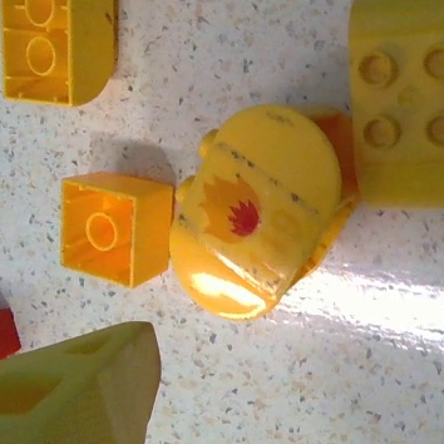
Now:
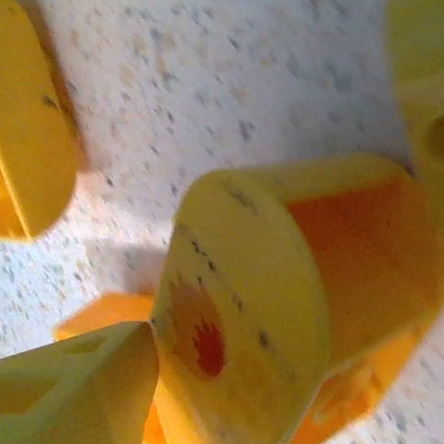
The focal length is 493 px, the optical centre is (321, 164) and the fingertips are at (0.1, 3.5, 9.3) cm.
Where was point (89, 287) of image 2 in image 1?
[82, 172]
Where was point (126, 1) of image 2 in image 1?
out of view
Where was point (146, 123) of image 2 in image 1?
[174, 49]
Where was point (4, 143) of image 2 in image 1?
[75, 35]
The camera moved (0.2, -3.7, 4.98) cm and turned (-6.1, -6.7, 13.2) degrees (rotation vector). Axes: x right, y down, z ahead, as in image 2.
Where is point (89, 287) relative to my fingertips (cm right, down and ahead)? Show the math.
Same point in image 1: (82, 172)
Lens distortion: small
Corrected for the turn = (82, 172) rotated by (6.1, 6.7, -13.2) degrees = (151, 166)
Parallax in y = 166 - 287 = -121 px
Pixels from centre = 166 - 164 = 2 px
Depth = (focal length * move down - pixels from centre * move ahead) / parallax = (493 * (-3.7) - 2 * 4.98) / (-121) = (-1824.1 - 9.96) / (-121) = -1834.06 / (-121) = 15.2 cm
Right of the camera = (x - centre x) * depth / focal length = (89 - 321) * 15.2 / 493 = -7.2 cm
Down from the camera = (y - centre y) * depth / focal length = (287 - 164) * 15.2 / 493 = 3.8 cm
From the fingertips = (right, down, depth) - fingertips = (-7.2, 3.8, 15.2) - (0.1, 3.5, 9.3) = (-7.3, 0.3, 5.9) cm
Would closing now pinch that exact spot? no
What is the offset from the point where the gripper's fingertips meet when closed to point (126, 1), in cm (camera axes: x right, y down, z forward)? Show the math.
Same point in image 1: out of view, so can't triangulate
Depth: about 10.9 cm
Right of the camera = (x - centre x) * depth / focal length = (126 - 321) * 10.9 / 493 = -4.3 cm
Down from the camera = (y - centre y) * depth / focal length = (1 - 164) * 10.9 / 493 = -3.6 cm
From the fingertips = (right, down, depth) - fingertips = (-4.3, -3.6, 10.9) - (0.1, 3.5, 9.3) = (-4.4, -7.1, 1.6) cm
Would closing now pinch that exact spot? no
